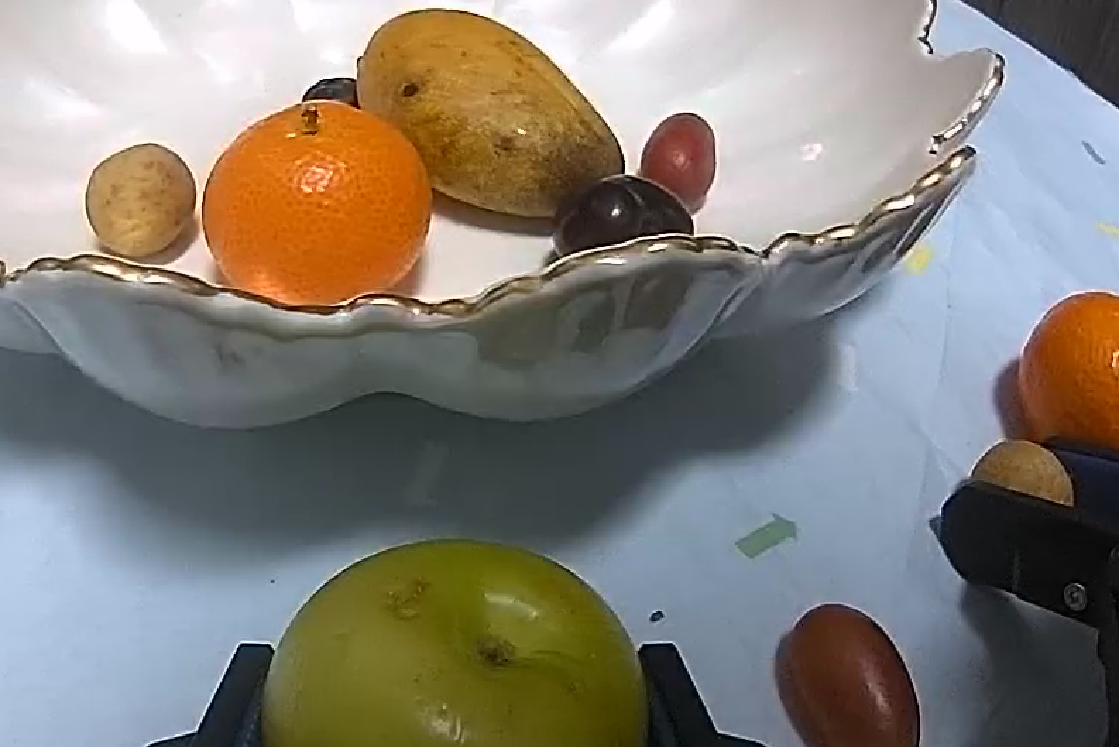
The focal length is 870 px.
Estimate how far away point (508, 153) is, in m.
0.18
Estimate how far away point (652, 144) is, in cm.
20.1
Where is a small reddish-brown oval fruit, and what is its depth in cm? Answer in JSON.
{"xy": [844, 685], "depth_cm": 12.1}
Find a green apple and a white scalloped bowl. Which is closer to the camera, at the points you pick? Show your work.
Green apple: pixel (452, 710), depth ≈ 8.6 cm
White scalloped bowl: pixel (178, 10), depth ≈ 25.2 cm
Depths: 8.6 < 25.2
Closer: green apple
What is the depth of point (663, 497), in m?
0.16
